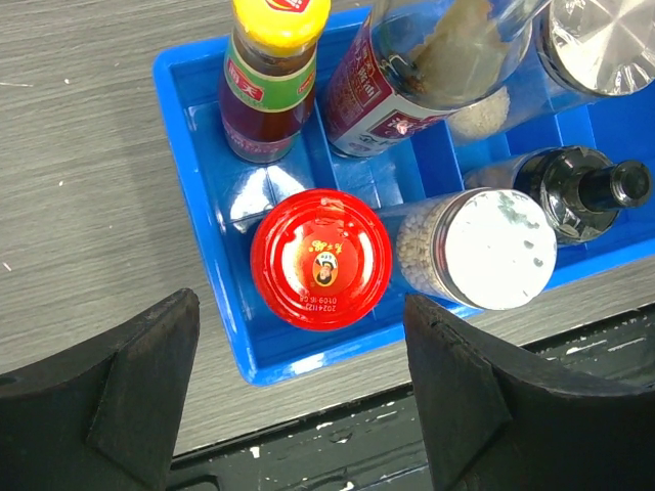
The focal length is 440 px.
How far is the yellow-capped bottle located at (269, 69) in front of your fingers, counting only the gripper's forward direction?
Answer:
7.9 cm
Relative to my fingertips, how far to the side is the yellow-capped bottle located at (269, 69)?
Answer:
left by 1.2 cm
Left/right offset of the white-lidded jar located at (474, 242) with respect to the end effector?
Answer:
right by 7.8 cm
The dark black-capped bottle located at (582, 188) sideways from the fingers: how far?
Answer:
right by 15.3 cm
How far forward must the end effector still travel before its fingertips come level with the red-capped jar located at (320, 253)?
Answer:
4.6 cm
